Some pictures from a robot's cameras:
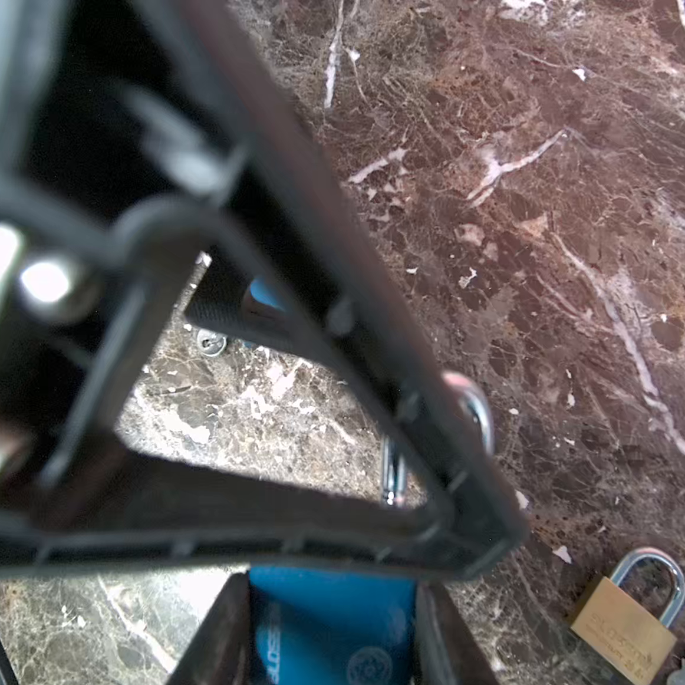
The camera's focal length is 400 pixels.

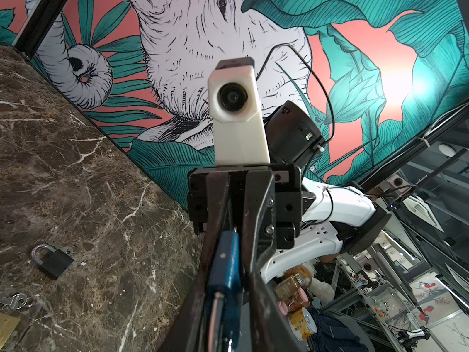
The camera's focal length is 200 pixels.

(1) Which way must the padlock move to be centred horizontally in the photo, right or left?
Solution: right
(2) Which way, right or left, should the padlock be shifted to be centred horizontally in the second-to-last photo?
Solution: left
